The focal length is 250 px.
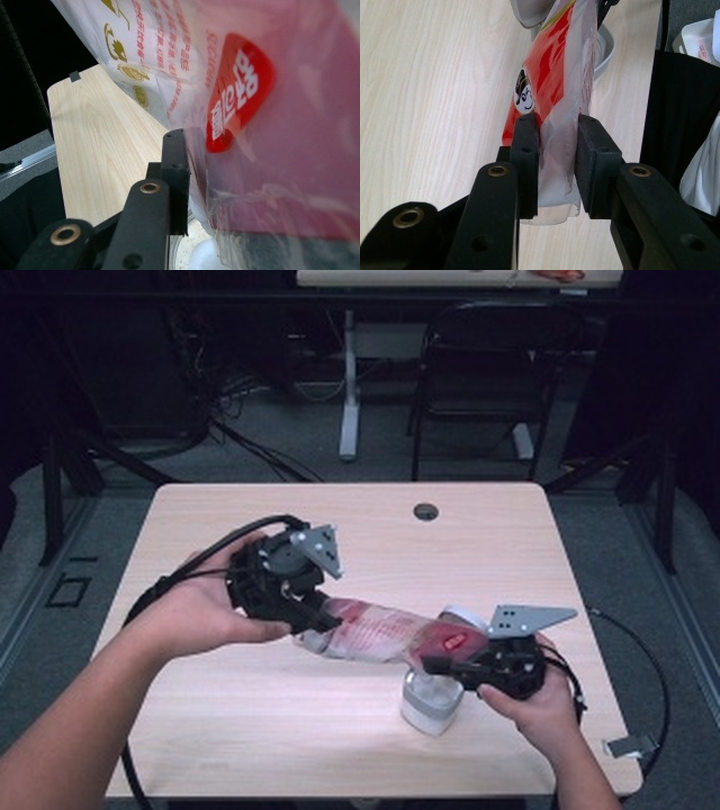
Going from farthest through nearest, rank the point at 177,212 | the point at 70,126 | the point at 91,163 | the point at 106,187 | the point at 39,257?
the point at 70,126, the point at 91,163, the point at 106,187, the point at 177,212, the point at 39,257

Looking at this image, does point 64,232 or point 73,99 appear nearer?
point 64,232

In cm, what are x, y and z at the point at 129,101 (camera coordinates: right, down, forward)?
(-8.4, -5.6, 41.1)

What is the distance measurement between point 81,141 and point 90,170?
0.224 ft

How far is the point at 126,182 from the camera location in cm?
28.8

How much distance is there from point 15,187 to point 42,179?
97.0 centimetres

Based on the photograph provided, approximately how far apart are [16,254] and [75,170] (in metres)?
0.144

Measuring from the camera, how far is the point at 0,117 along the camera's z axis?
107.0cm

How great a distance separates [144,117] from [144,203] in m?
0.315

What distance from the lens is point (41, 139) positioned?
54.61 inches

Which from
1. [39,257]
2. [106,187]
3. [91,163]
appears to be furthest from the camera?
[91,163]

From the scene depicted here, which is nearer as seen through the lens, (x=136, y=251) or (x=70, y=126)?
(x=136, y=251)

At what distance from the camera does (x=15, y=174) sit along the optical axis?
1.243 metres

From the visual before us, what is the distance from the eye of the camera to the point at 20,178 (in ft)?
4.002

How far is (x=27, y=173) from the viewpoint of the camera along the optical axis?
1226 mm

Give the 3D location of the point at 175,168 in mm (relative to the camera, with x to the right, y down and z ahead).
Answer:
(-2, 10, 77)

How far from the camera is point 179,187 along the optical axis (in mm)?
78

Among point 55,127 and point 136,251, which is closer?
point 136,251

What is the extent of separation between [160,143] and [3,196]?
1.214 meters

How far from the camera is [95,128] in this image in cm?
37.9

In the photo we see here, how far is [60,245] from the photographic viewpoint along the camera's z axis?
0.163ft

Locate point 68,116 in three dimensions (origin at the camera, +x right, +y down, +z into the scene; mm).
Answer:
(-196, -33, 423)

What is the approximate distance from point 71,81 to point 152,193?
52.1 cm
